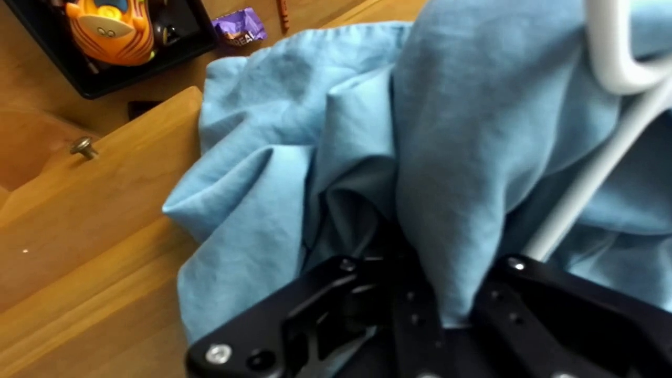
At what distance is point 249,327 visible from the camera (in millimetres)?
94

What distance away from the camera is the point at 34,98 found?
0.472 meters

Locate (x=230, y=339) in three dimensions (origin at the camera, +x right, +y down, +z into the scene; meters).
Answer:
(-0.025, 0.035, 0.090)

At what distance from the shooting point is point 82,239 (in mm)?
184

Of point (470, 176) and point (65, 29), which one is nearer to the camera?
point (470, 176)

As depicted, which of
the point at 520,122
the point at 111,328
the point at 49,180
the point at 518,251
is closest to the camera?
the point at 520,122

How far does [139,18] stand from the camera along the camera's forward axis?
1.331 ft

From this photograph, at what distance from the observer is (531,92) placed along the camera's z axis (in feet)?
0.322

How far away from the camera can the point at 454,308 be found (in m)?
0.101

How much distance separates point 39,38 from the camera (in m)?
0.402

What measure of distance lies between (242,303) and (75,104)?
484 millimetres

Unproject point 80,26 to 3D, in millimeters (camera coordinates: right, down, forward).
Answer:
(-264, -169, 395)

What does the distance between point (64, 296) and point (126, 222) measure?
0.129ft

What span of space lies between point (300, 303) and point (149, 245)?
0.101 meters

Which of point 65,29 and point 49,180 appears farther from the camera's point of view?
point 65,29

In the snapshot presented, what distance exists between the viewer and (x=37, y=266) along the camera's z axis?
18.4 centimetres

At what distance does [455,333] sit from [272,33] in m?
0.507
